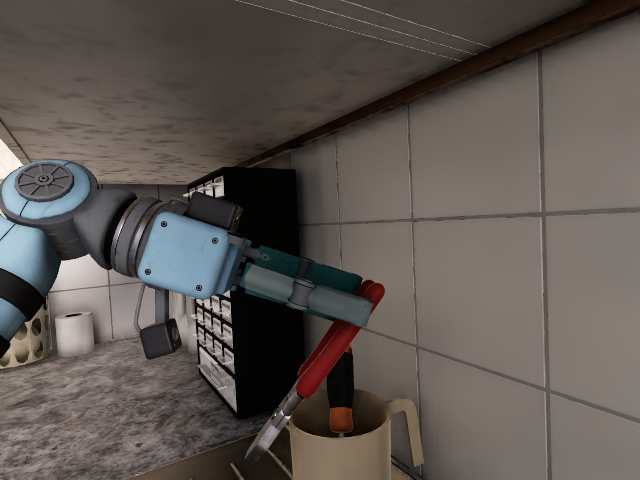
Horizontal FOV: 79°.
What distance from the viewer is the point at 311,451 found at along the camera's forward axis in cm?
37.5

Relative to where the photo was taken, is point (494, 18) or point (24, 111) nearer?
point (494, 18)

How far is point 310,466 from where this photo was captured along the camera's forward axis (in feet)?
1.239

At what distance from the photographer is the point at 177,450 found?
57.3 cm

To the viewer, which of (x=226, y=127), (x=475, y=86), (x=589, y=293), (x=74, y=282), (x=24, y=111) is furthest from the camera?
(x=74, y=282)

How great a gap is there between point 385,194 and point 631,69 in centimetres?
27.5

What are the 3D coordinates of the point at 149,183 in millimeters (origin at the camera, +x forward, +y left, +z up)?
(1208, 535, 177)

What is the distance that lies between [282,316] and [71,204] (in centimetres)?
46.5

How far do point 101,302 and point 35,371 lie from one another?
0.855 feet

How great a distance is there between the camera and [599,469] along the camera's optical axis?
309 mm

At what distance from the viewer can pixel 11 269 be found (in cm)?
24.3

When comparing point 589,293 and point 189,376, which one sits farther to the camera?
point 189,376

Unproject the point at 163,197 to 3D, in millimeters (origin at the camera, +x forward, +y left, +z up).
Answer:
(1250, 508, 138)

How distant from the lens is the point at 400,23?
29.9cm

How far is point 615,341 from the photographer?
0.294 meters

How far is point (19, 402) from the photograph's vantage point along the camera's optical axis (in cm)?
76.7

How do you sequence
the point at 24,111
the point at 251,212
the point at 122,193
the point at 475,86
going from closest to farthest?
1. the point at 122,193
2. the point at 475,86
3. the point at 24,111
4. the point at 251,212

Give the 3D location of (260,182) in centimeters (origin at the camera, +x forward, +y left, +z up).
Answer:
(66.8, 10.3, 10.0)

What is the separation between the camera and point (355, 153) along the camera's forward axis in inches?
21.83

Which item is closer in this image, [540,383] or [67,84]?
[540,383]

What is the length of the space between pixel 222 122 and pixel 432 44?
32.2 centimetres

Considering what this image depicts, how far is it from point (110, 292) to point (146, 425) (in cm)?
64.5

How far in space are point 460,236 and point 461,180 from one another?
0.059m
